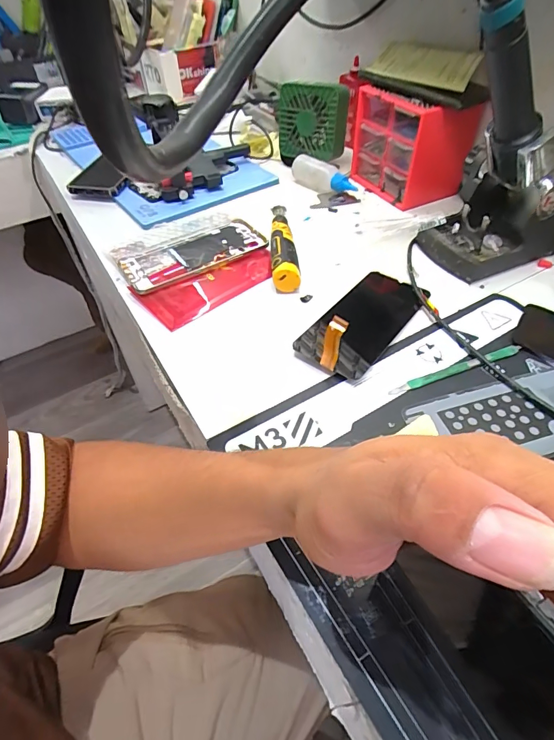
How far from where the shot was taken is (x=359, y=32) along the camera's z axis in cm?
59.6

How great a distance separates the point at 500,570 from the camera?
0.318ft

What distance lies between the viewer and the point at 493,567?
3.85 inches

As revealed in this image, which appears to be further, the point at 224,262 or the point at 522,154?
the point at 224,262

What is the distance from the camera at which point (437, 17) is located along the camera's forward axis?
22.04 inches

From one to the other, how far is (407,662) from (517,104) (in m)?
0.434

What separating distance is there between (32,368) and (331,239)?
4.150ft

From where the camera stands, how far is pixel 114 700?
350mm

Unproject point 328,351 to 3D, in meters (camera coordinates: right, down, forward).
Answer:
(0.044, -0.016, 0.353)

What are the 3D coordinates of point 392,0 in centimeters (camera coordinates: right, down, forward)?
(14.9, -47.7, 53.4)

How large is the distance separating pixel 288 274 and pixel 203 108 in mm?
195

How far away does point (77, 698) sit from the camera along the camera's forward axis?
1.152ft

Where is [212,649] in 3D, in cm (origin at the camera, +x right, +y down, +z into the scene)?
(-6.1, 26.2, 38.8)

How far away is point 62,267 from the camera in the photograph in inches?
44.75

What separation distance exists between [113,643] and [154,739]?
8.4 cm

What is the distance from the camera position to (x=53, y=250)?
1058 millimetres

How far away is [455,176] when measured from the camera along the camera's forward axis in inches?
22.60

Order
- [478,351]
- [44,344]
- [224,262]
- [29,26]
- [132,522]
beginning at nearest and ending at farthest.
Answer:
[132,522], [478,351], [224,262], [29,26], [44,344]

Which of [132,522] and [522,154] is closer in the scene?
[132,522]

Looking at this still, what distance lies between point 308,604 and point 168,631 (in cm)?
21.6

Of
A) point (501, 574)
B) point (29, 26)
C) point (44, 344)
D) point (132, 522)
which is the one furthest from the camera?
point (44, 344)

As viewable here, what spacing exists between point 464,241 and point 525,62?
0.181m

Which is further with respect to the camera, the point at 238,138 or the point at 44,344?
the point at 44,344
